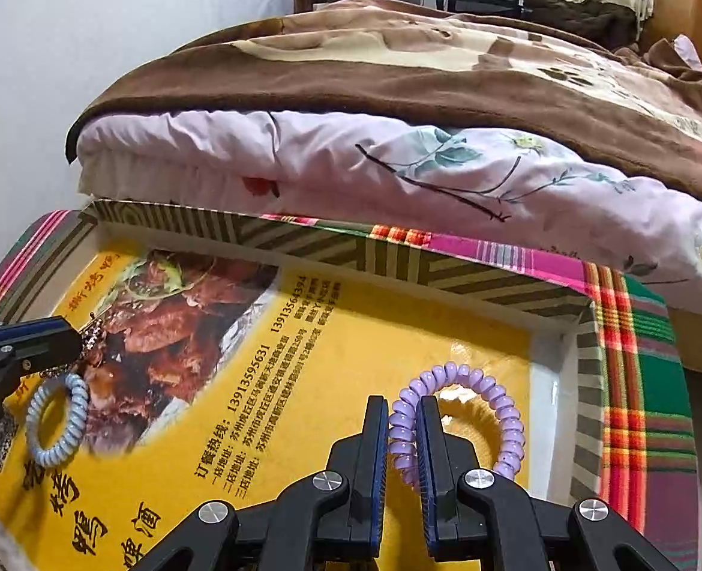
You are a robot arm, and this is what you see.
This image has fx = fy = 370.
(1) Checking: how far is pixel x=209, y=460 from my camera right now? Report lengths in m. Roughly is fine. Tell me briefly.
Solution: The distance from the camera to pixel x=209, y=460 is 0.13m.
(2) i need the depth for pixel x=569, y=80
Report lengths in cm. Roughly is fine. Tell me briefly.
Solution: Pixel x=569, y=80 sits 63cm from the camera.
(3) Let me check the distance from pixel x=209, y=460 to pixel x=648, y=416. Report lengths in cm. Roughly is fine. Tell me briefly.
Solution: The Euclidean distance from pixel x=209, y=460 to pixel x=648, y=416 measures 20cm.
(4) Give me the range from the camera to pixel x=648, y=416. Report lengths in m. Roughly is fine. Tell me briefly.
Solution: From where the picture was taken, pixel x=648, y=416 is about 0.12m away.
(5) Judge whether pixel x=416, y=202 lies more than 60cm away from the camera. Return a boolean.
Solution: false
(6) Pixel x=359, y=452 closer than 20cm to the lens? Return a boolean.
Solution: true
